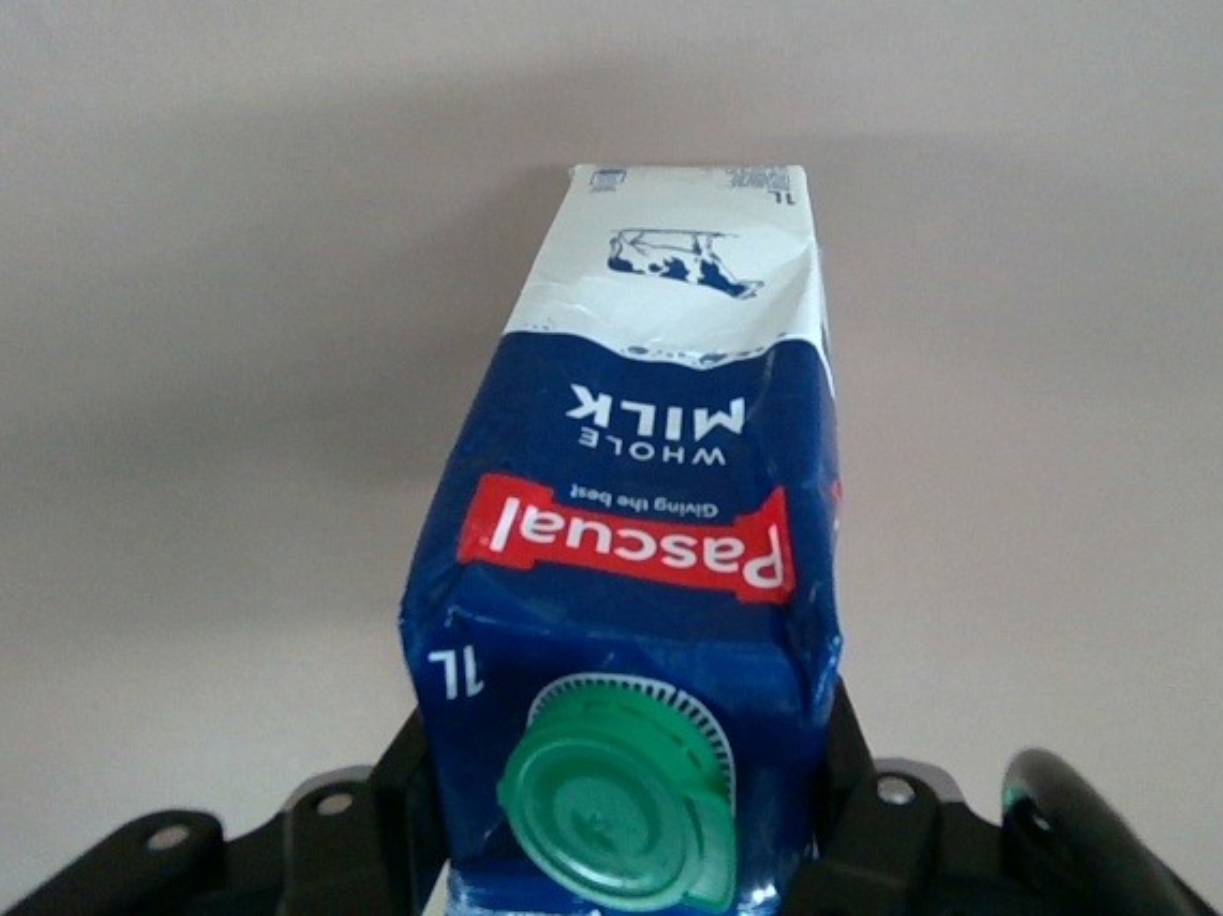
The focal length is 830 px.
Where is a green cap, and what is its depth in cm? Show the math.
Position in the image: (612, 792)
Opposite edges: (498, 795), (728, 795)
Apparent size = 728 − 498 = 230 px
Real size ≈ 3.2 cm
Distance from the camera = focal length × real size ÷ apparent size = 830 × 3.2 ÷ 230 = 11.5 cm
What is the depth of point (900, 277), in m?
0.364
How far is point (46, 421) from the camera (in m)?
0.385
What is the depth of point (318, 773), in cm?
49.5
